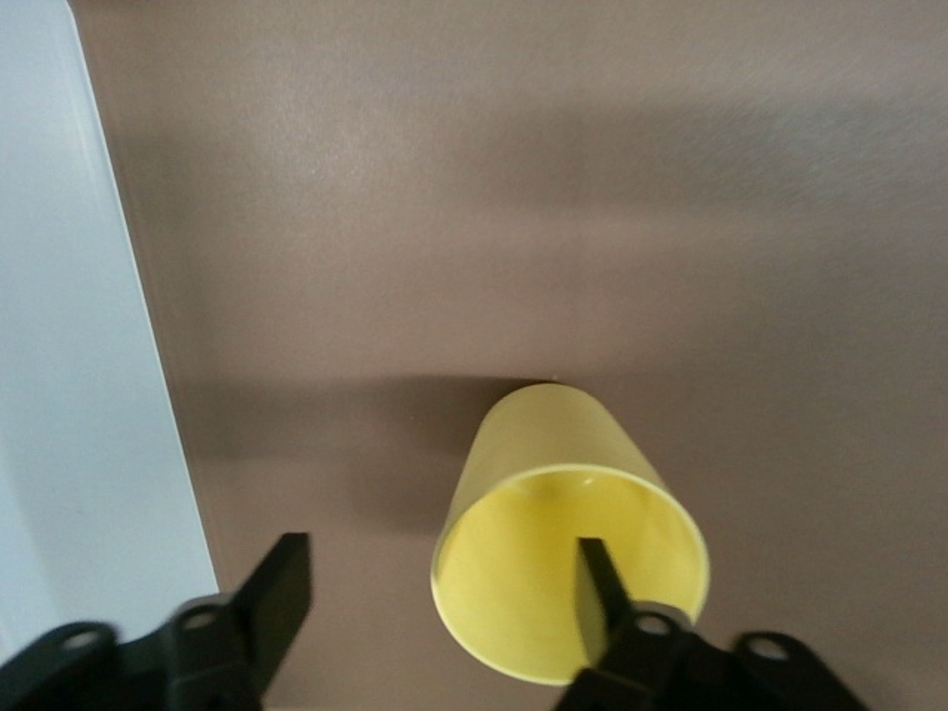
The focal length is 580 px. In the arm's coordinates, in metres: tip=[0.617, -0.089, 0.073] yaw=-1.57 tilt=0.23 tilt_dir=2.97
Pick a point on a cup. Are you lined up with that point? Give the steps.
Cup: pixel (505, 576)
Where the gripper would land: (442, 578)
Error right in the image ~ 0.019 m
Error up in the image ~ -0.022 m
Image right, in the arm's axes = (cos(yaw), sin(yaw)) = (cos(-1.57), sin(-1.57)) = (0.001, -1.000)
Image up, in the arm's axes = (-sin(yaw), cos(yaw)) = (1.000, 0.001)
Move = error right * image right + error up * image up = 0.019 * (0.001, -1.000) + (-0.022) * (1.000, 0.001) = (-0.022, -0.019) m
New position = tip + move = (0.617, -0.089) + (-0.022, -0.019) = (0.595, -0.108) m
Distance to move = sqrt((-0.022)**2 + (-0.019)**2) = 0.029 m
Lined up (within 0.02 m)? 0.029 >= 0.02, so no
